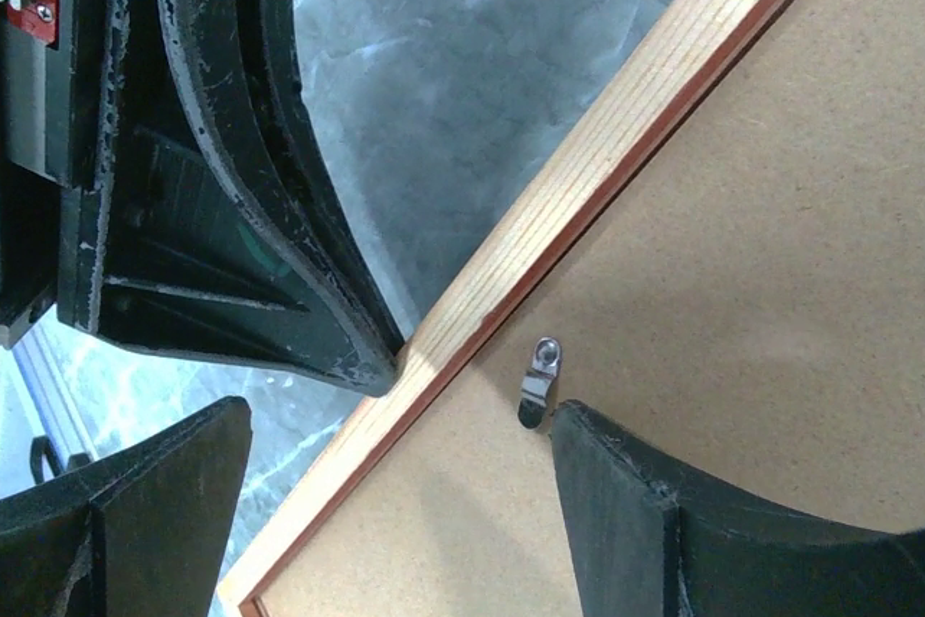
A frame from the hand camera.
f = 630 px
Along the tool axis, the small metal clip sits beyond the tool tip by 18 millimetres.
To grasp the small metal clip, the jaws have to slide right.
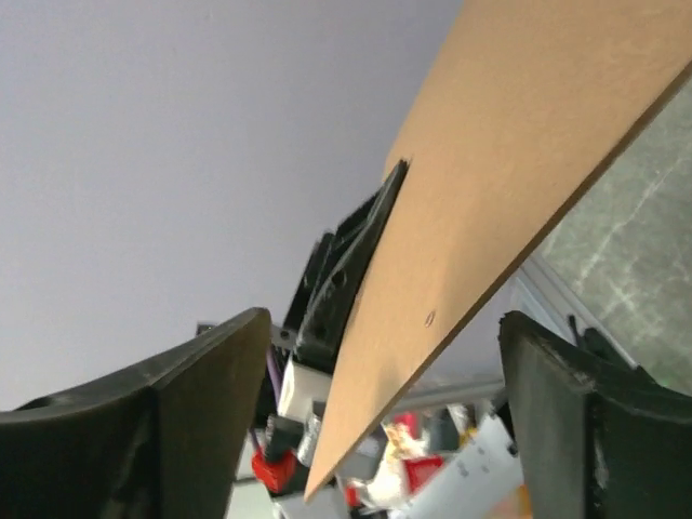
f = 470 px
Along the tool axis, the board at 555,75 sits beyond the tool tip by 38 millimetres.
To grasp the board, the jaws have to slide right.
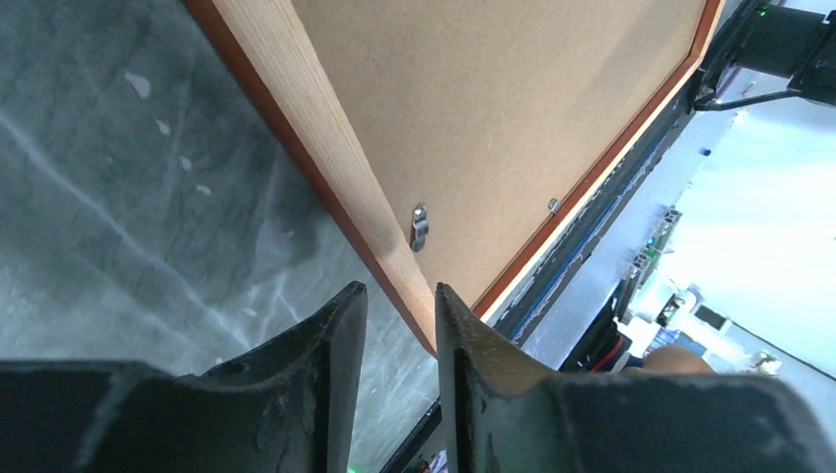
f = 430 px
Along the tool axis, the small metal clip at 419,214 sits beyond the tool tip by 38 millimetres.
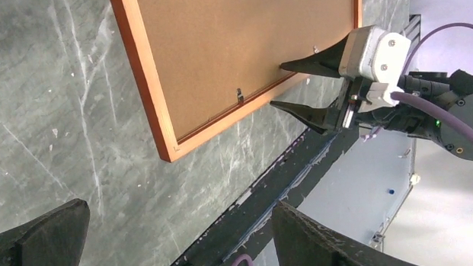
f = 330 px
Along the tool axis, the backing board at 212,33 sits beyond the tool tip by 245 millimetres.
